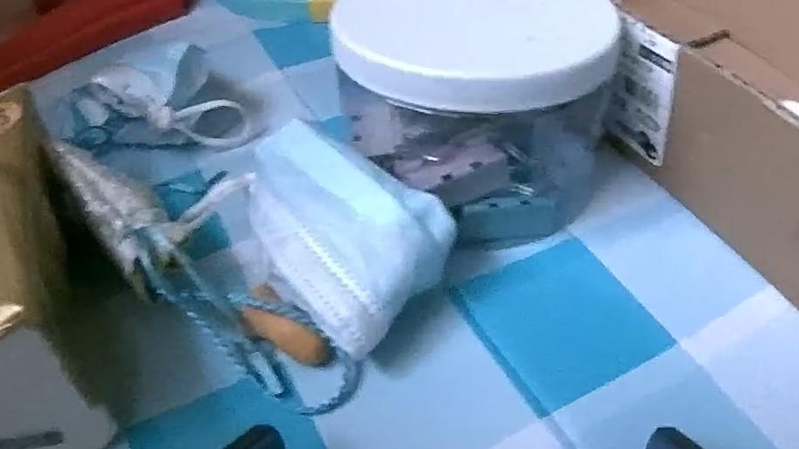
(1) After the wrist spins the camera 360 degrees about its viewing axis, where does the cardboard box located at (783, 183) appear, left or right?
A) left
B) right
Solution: B
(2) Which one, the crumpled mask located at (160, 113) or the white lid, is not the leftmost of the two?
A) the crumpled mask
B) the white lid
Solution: B
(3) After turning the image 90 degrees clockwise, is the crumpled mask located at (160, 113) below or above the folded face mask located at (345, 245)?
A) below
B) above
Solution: B
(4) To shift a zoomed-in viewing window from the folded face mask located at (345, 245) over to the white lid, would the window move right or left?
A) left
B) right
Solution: B
